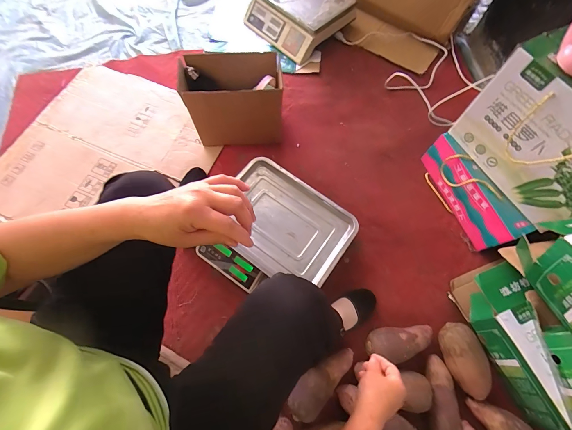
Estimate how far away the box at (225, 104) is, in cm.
84.4
